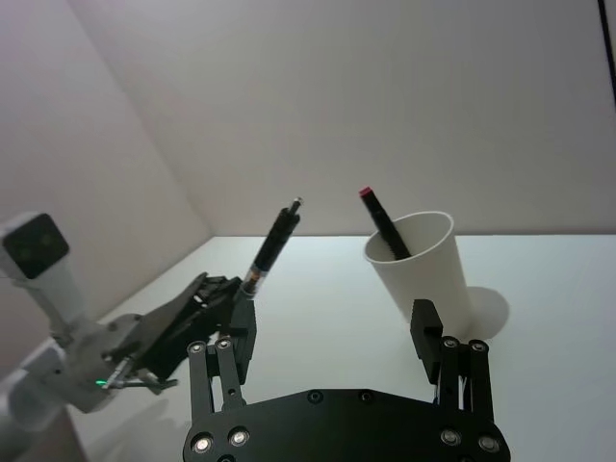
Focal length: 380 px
> closest to cam between pixel (138, 281) and pixel (133, 423)? Reply in plain English.
It's pixel (133, 423).
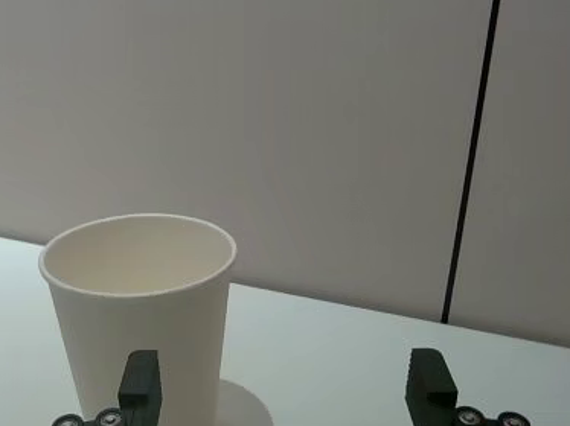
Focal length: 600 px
> closest to cam between pixel (35, 212) and pixel (130, 317)? Reply in plain English.
It's pixel (130, 317).
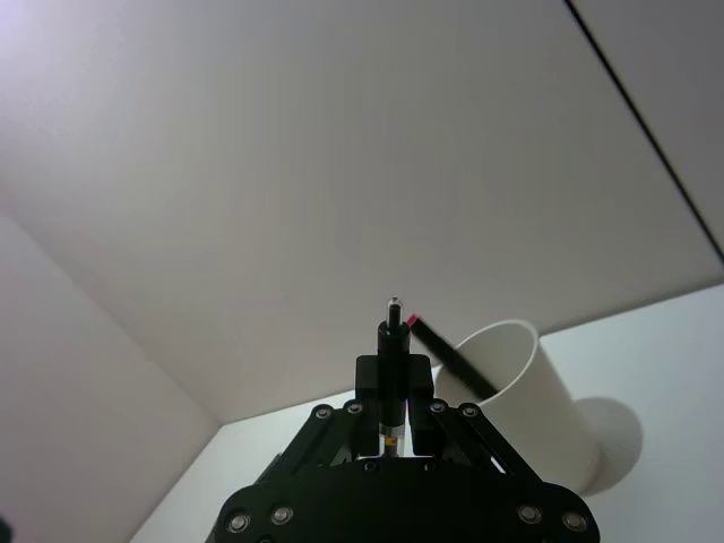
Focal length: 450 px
> closest to cam between pixel (569, 289) and pixel (139, 189)? Reply in plain English.
It's pixel (569, 289).
